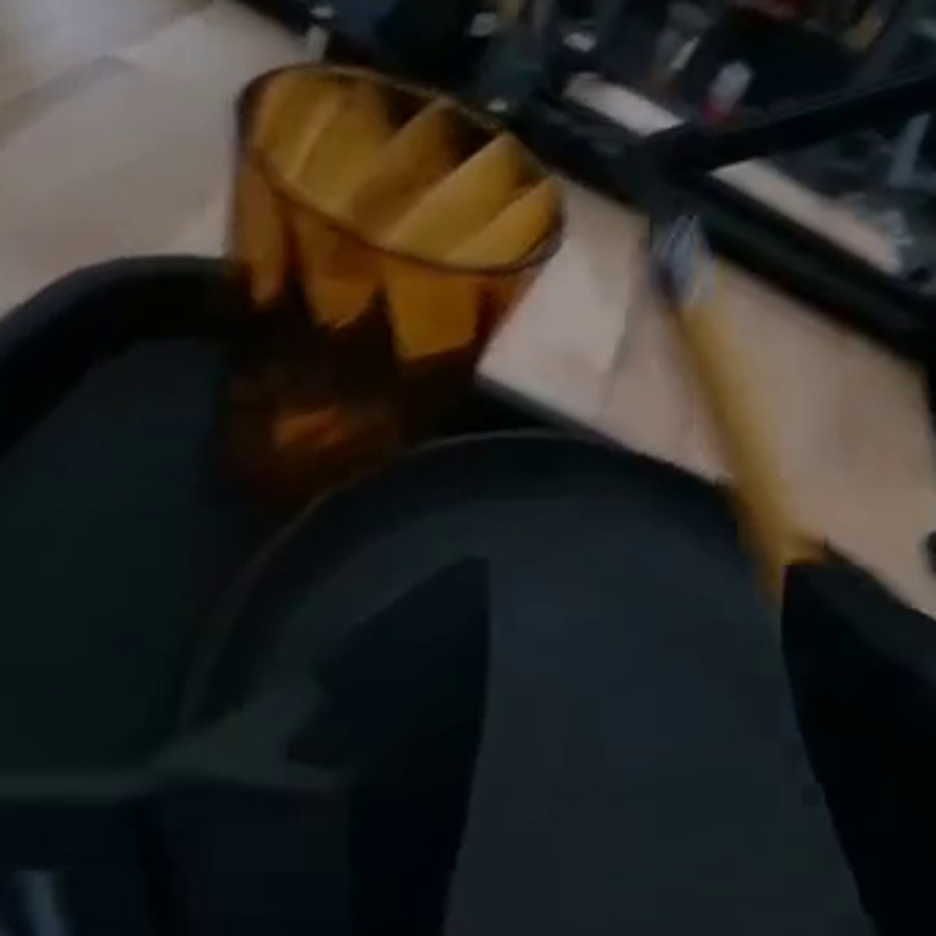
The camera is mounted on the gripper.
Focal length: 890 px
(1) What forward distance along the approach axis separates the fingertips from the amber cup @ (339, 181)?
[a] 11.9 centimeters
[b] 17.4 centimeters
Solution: b
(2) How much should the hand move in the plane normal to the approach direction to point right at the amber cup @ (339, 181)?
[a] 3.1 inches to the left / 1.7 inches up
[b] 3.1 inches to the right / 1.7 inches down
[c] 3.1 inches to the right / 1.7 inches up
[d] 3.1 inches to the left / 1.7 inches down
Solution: a
